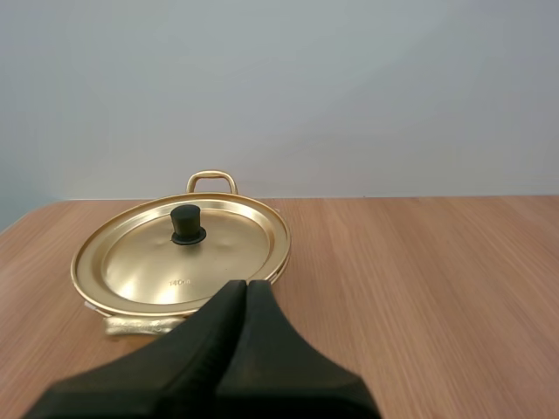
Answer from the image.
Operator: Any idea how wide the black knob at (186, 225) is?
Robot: Best guess: 0.8 in.
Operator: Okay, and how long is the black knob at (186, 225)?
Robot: It comes to about 1.2 in.
